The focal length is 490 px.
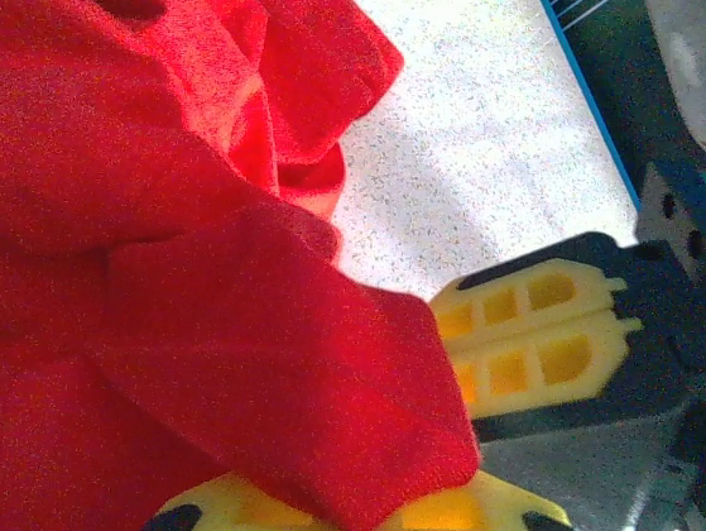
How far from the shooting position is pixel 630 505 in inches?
3.79

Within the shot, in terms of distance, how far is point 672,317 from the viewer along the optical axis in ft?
0.30

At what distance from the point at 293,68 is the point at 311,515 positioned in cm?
22.5

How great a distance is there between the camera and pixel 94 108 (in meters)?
0.13

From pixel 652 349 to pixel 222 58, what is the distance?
157 mm

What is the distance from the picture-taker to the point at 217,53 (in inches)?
6.67

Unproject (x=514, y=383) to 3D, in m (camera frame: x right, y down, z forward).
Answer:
(0.033, 0.024, 0.099)

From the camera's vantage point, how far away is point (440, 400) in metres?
0.07

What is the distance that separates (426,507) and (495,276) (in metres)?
0.07

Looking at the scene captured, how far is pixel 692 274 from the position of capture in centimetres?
10.7

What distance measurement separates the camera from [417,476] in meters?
0.07

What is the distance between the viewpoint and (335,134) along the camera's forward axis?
0.25m

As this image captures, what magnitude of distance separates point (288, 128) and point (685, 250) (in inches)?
7.11

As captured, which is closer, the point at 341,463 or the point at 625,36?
the point at 341,463

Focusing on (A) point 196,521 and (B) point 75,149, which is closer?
(A) point 196,521

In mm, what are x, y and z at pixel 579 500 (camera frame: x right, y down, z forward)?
(46, 48, 98)

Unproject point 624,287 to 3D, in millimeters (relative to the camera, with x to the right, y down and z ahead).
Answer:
(57, 5, 103)

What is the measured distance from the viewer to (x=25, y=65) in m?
0.13

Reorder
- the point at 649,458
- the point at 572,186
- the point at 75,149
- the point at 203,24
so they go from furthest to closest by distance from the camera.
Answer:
the point at 572,186, the point at 203,24, the point at 75,149, the point at 649,458

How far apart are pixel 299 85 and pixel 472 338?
18.1cm

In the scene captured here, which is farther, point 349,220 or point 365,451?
point 349,220

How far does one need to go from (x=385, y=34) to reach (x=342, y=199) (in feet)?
0.51

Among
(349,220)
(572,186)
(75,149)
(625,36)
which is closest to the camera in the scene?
(75,149)
